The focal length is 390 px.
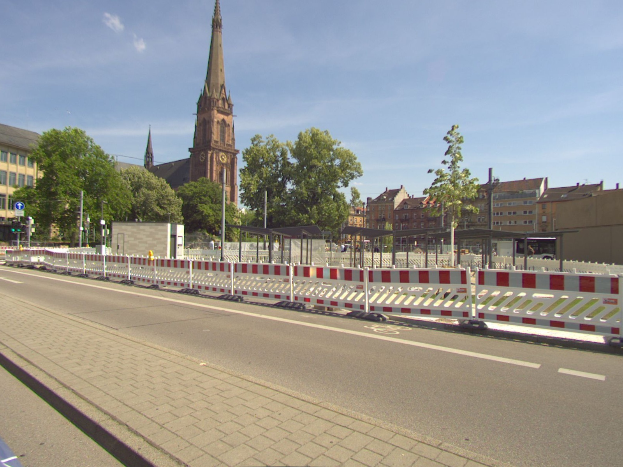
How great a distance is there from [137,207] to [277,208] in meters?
28.3

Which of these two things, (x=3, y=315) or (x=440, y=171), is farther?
(x=440, y=171)

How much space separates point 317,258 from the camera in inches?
1116

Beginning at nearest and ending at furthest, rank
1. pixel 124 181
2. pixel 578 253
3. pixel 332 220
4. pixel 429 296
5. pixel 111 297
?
pixel 111 297
pixel 429 296
pixel 578 253
pixel 332 220
pixel 124 181

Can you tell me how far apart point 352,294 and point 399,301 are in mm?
2197

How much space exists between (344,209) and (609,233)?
43.7 m

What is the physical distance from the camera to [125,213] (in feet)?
233

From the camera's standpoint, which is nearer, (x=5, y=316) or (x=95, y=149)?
(x=5, y=316)

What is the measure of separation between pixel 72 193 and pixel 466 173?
231 feet

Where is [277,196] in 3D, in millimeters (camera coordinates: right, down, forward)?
(-5605, -6025, 64290)

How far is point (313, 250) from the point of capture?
2839cm

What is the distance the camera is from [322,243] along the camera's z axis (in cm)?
2830

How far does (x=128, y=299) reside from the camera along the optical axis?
34.6 ft

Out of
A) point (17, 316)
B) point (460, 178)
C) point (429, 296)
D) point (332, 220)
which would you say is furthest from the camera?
point (332, 220)

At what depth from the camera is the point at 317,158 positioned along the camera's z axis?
61.2m

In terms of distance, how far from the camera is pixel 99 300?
33.6 ft

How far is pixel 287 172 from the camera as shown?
2414 inches

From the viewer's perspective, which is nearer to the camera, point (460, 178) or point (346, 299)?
point (346, 299)

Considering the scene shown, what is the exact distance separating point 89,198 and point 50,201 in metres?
6.36

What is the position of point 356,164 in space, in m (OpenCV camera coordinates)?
(7.13, -10.74, 62.81)

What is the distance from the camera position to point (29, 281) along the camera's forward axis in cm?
1496

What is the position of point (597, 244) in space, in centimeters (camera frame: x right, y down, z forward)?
(1606, 59, 2302)

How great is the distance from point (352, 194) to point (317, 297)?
2168 inches
